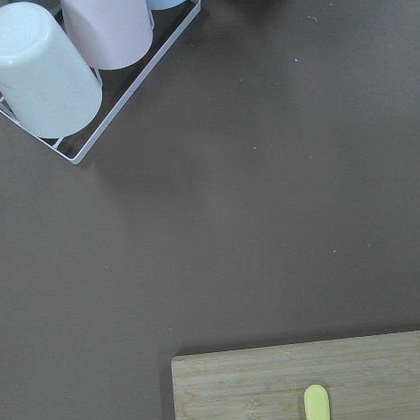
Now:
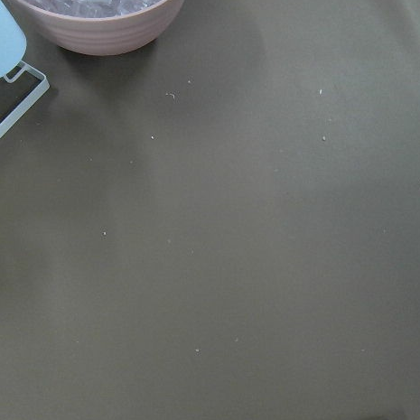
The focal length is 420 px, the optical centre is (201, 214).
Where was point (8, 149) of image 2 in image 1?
[168, 68]
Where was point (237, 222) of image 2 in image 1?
[372, 143]
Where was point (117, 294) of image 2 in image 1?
[266, 200]
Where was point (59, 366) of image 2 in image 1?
[220, 255]
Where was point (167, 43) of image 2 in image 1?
out of view
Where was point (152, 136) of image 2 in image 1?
[295, 59]
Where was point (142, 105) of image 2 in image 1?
[286, 27]
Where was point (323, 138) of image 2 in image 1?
out of view
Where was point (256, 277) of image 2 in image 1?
[387, 193]
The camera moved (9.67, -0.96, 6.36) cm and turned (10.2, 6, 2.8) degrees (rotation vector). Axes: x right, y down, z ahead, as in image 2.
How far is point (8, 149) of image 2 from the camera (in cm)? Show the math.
Same point in image 1: (168, 68)
Lens distortion: small
Corrected for the turn = (168, 68) rotated by (-10.2, -6, -2.8) degrees = (120, 149)
Shift in x = 120 - 8 = 112 px
Pixels from centre = 120 - 201 = -81 px
Depth = (focal length * move right - pixels from centre * move ahead) / shift = (420 * 9.67 - (-81) * 6.36) / 112 = (4061.4 - (-515.16)) / 112 = 4576.56 / 112 = 40.9 cm
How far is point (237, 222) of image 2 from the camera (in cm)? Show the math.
Same point in image 1: (372, 143)
Lens distortion: small
Corrected for the turn = (372, 143) rotated by (-10.2, -6, -2.8) degrees = (319, 213)
Shift in x = 319 - 237 = 82 px
Pixels from centre = 319 - 201 = 118 px
Depth = (focal length * move right - pixels from centre * move ahead) / shift = (420 * 9.67 - 118 * 6.36) / 82 = (4061.4 - 750.48) / 82 = 3310.92 / 82 = 40.4 cm
